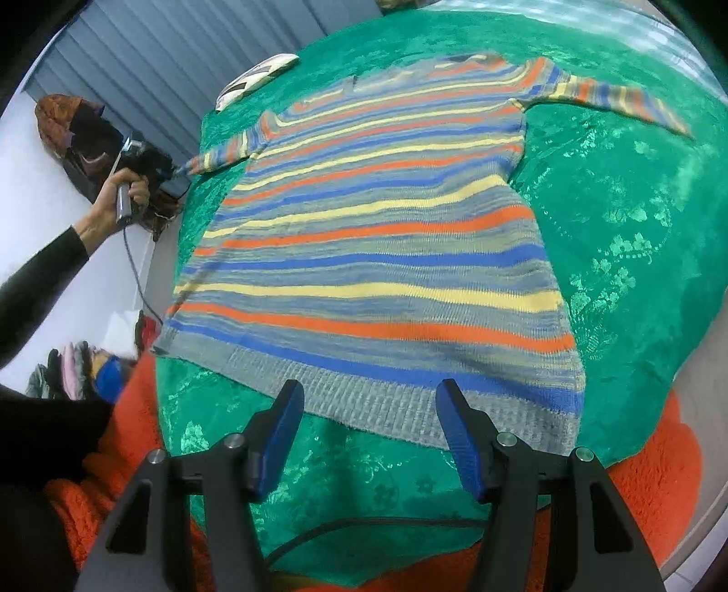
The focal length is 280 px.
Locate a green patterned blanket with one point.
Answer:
(637, 219)

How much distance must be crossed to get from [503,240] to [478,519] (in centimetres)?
14.4

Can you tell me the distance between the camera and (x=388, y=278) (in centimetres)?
16.2

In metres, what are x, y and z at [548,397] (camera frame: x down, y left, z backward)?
(0.040, -0.082, -0.102)

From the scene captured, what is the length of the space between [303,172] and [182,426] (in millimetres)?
259

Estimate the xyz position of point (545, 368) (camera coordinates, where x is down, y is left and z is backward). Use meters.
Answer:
(0.027, -0.082, -0.107)

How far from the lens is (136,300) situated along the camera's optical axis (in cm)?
142.6

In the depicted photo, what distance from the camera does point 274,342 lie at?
17.4cm

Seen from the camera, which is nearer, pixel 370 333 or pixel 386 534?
pixel 386 534

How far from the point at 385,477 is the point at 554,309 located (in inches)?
4.61

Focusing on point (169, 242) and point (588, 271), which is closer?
point (588, 271)

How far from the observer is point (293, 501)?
12.7cm

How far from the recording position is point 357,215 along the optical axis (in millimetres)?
195

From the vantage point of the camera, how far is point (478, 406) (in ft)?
0.384

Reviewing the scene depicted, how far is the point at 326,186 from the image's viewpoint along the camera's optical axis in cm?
22.6

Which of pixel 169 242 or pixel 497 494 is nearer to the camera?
pixel 497 494

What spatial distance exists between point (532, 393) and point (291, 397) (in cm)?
10.4

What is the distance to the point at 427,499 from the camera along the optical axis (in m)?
0.107
